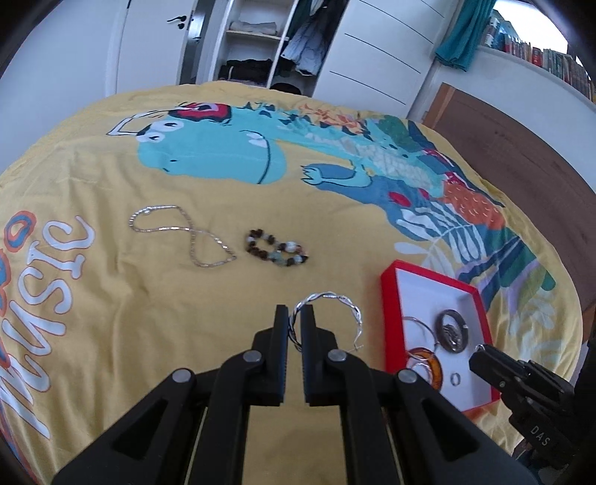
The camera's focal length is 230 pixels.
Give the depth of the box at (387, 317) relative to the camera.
About 0.254 meters.
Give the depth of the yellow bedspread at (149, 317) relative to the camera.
About 0.187 meters.
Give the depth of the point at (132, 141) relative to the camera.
About 0.360 meters.
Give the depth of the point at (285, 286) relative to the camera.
About 0.260 meters.
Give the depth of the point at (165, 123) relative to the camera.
About 0.450 meters.
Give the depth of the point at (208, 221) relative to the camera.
About 0.283 meters.
